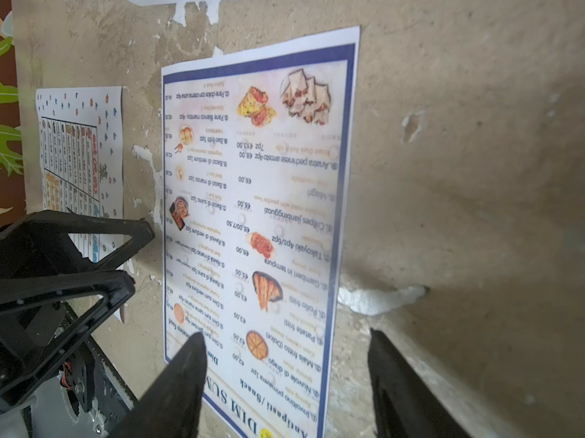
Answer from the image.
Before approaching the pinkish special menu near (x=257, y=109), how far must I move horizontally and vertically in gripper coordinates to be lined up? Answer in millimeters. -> left by 15 millimeters, then up by 59 millimeters
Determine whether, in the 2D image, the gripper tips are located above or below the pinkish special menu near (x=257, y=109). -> below
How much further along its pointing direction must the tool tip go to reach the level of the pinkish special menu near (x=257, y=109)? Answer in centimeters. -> 7.9 centimeters
